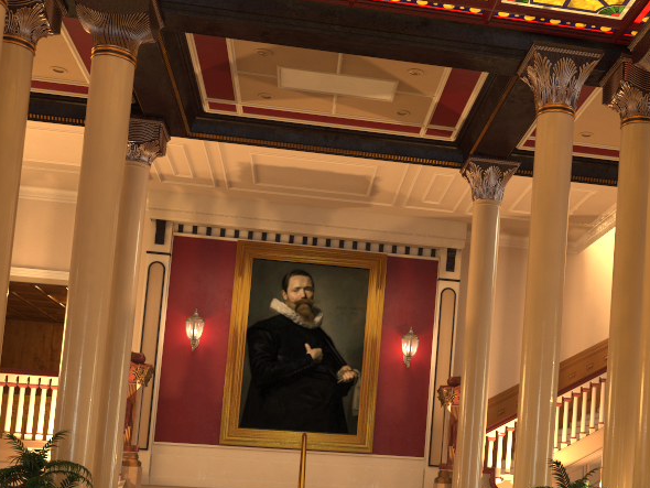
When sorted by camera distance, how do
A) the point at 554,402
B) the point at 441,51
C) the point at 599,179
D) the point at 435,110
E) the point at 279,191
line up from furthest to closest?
the point at 279,191
the point at 599,179
the point at 435,110
the point at 441,51
the point at 554,402

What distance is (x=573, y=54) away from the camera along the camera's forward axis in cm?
887

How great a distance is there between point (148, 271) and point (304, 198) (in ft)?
9.33

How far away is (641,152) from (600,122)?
8.56ft

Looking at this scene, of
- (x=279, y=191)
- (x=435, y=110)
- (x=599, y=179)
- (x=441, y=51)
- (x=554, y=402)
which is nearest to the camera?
(x=554, y=402)

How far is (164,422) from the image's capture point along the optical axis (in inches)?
633

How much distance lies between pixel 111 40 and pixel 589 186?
25.4ft

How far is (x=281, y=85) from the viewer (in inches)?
447

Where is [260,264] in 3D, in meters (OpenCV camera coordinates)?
(-1.06, 0.38, 16.71)

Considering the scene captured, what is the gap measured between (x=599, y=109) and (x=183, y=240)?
26.6 ft

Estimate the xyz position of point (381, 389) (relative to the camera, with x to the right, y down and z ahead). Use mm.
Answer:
(985, 2472, 16315)

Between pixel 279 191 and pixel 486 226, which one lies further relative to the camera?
pixel 279 191

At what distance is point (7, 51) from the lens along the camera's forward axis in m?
8.79

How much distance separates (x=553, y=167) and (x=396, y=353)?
8170mm

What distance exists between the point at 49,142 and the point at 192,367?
415 centimetres

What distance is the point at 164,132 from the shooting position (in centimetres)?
1218

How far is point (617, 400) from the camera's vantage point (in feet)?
27.4

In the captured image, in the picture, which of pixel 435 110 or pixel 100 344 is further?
pixel 435 110

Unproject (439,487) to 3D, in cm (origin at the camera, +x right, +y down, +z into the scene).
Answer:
(153, 321, 1236)

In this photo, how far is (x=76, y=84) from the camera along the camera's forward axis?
12.0 m

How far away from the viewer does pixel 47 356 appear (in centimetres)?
2182

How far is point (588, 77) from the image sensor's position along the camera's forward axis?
947cm
